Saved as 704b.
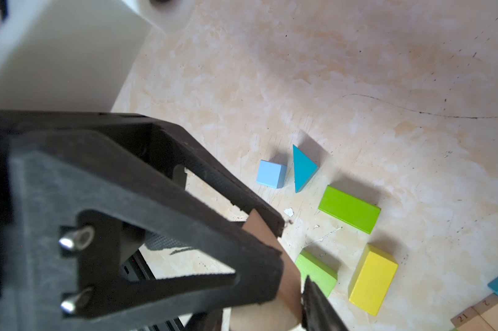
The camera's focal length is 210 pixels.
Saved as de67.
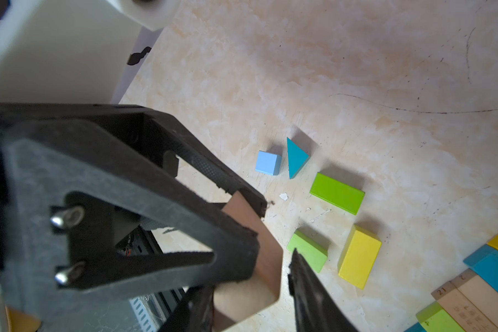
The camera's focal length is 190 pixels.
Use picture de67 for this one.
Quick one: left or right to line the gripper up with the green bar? right
